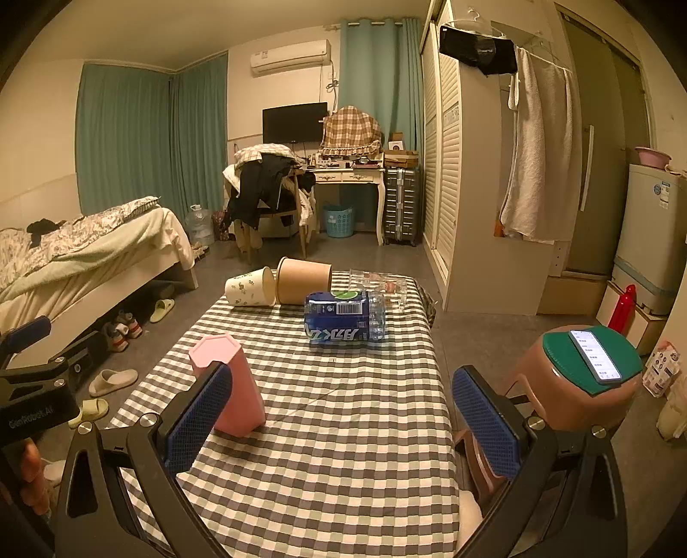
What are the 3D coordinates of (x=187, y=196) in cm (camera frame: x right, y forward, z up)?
(-218.1, 306.7, 128.4)

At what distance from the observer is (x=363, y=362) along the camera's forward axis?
1.113ft

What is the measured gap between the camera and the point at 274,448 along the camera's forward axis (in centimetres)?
22.3

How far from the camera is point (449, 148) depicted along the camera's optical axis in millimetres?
1454

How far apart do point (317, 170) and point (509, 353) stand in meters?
2.096

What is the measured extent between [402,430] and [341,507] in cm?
10.3

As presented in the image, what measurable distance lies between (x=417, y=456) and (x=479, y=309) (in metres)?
1.329

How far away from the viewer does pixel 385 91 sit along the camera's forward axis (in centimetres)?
210.3

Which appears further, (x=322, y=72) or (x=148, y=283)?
(x=322, y=72)

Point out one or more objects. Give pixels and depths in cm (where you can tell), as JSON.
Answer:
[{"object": "white cup", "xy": [249, 286], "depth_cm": 44.3}, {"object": "phone", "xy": [595, 356]}, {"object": "brown cup", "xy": [303, 281], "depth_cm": 44.1}, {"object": "blue-labelled plastic bottle", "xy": [346, 318], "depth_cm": 35.4}, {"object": "clear glass", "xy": [378, 286]}]

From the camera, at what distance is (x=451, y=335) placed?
1.200 metres

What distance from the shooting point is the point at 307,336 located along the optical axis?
0.368m

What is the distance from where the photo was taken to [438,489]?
6.75 inches

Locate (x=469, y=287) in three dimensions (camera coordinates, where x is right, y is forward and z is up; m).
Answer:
(0.667, 1.296, 0.006)

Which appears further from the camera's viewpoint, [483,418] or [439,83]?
[439,83]

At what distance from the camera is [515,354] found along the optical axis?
40.48 inches

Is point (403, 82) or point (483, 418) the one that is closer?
point (483, 418)

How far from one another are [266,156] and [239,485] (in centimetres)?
179.5
